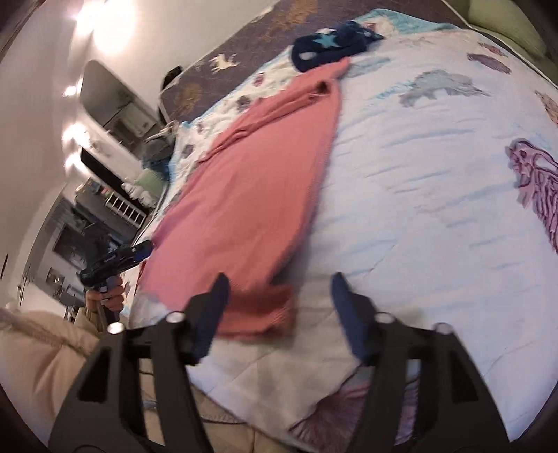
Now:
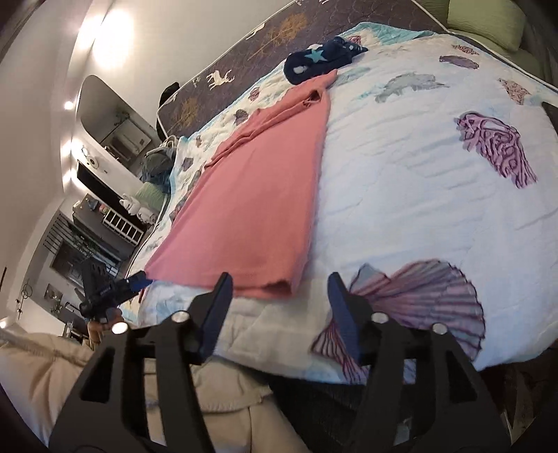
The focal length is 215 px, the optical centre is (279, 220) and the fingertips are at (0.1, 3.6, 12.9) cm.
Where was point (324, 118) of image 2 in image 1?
[334, 116]
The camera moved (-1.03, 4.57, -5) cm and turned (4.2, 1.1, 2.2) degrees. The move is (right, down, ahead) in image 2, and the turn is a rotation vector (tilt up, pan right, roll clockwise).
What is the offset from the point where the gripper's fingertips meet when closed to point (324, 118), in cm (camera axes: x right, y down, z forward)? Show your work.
Same point in image 1: (334, 116)
Lens distortion: too large to triangulate
Estimated depth ≈ 27.8 cm
Right of the camera ≈ 6.5 cm
Down from the camera ≈ -14.7 cm
From the fingertips = (right, down, depth) − fingertips = (6.5, -14.7, 27.8) − (0.1, 3.6, 12.9) = (6.4, -18.3, 14.9) cm
Between the fingers? no
